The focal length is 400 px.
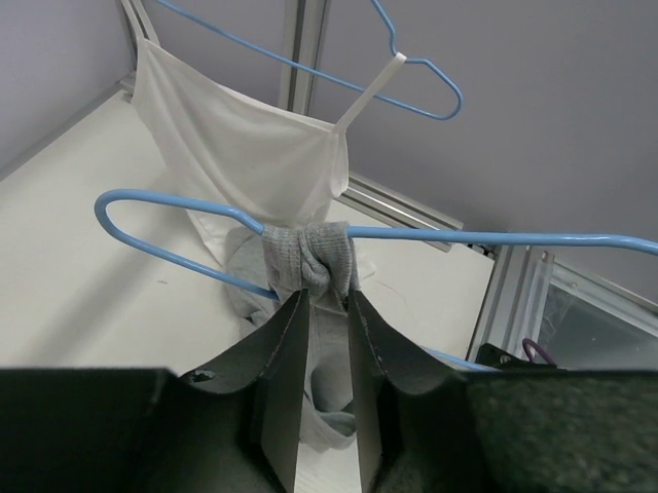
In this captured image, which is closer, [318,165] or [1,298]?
[318,165]

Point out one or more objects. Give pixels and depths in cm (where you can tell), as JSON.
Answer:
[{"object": "white camisole", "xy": [236, 144], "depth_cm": 46.8}, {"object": "blue hanger", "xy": [153, 198]}]

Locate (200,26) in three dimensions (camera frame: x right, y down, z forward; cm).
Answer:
(-20.9, -36.4, 64.0)

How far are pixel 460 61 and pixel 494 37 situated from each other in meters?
0.045

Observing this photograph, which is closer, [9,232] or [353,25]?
[353,25]

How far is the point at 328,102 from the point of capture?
1.899ft

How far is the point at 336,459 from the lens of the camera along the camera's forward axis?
1.559 feet

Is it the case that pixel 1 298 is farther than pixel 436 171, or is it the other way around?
pixel 436 171

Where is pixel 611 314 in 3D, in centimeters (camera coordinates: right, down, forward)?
(45.0, 9.9, 64.1)

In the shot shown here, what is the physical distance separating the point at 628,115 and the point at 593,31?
0.360 ft

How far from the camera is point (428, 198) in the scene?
68.0 centimetres

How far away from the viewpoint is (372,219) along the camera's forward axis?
2.170 ft

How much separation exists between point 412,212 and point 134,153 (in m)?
0.455

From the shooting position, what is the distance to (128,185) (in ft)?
2.001

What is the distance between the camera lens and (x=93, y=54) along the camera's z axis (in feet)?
2.130

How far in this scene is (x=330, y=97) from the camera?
57.1 cm

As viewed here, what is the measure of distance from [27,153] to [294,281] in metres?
0.664

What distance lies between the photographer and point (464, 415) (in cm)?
3.7
